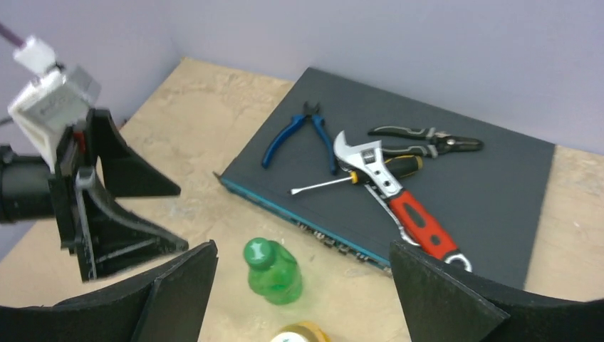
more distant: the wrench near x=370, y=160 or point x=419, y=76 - Point x=419, y=76
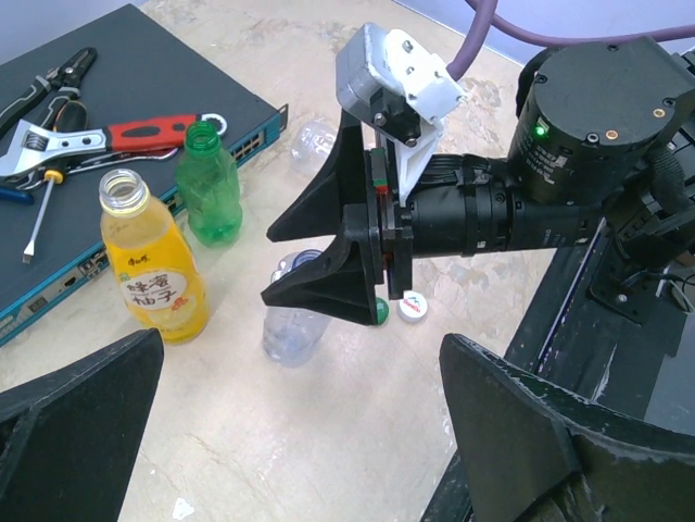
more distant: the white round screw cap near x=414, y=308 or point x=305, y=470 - The white round screw cap near x=414, y=308
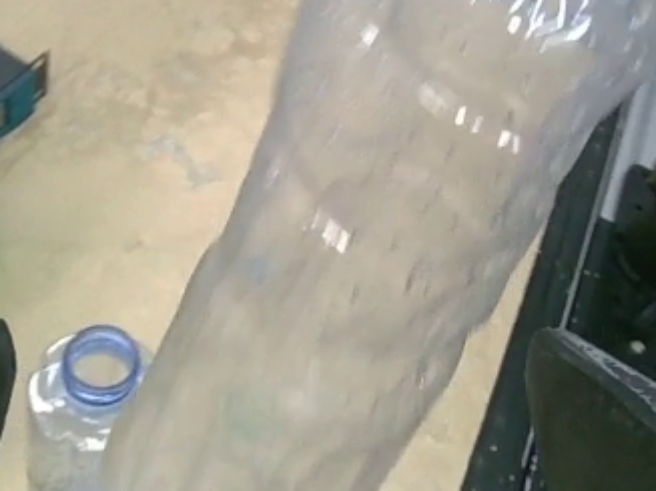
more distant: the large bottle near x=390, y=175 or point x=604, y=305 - Point x=604, y=305
